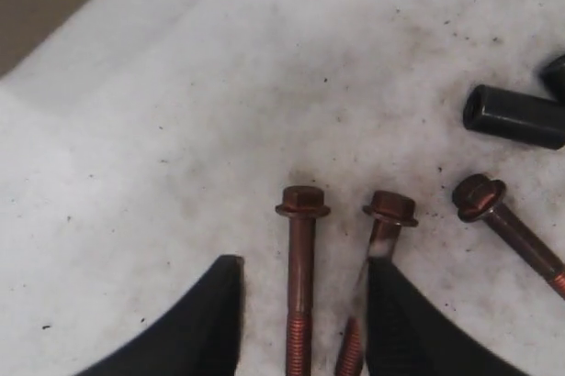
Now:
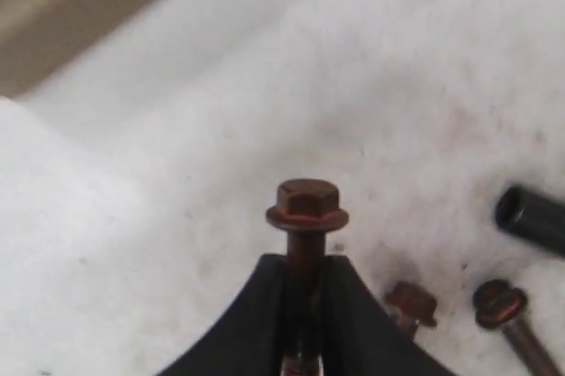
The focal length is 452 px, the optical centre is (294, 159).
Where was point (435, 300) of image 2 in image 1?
[414, 202]
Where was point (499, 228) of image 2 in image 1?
[468, 128]
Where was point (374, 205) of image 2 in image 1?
[346, 128]
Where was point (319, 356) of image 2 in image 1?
moved
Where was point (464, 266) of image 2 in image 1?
[440, 168]
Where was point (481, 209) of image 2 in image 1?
[450, 115]
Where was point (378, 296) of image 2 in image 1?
[362, 213]
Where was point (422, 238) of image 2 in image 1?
[396, 152]
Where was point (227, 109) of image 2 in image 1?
[188, 55]
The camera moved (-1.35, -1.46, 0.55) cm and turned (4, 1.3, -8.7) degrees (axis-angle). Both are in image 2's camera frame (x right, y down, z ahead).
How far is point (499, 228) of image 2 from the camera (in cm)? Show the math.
Same point in image 1: (468, 128)
Lens distortion: small
Without the rotation = (468, 128) rotated by (-4, -1.3, 8.7) degrees = (457, 185)
Parallax in y = 185 - 228 = -43 px
Pixels from centre = 185 - 159 = 26 px
Depth = (focal length × move down - pixels from centre × move ahead) / parallax = (452 × (-1.46) - 26 × 0.55) / (-43) = (-659.92 - 14.3) / (-43) = -674.22 / (-43) = 15.7 cm
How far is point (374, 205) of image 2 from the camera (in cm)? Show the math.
Same point in image 1: (346, 128)
Lens distortion: small
Without the rotation = (346, 128) rotated by (-4, -1.3, 8.7) degrees = (337, 167)
Parallax in y = 167 - 205 = -38 px
Pixels from centre = 167 - 159 = 8 px
Depth = (focal length × move down - pixels from centre × move ahead) / parallax = (452 × (-1.46) - 8 × 0.55) / (-38) = (-659.92 - 4.4) / (-38) = -664.32 / (-38) = 17.5 cm
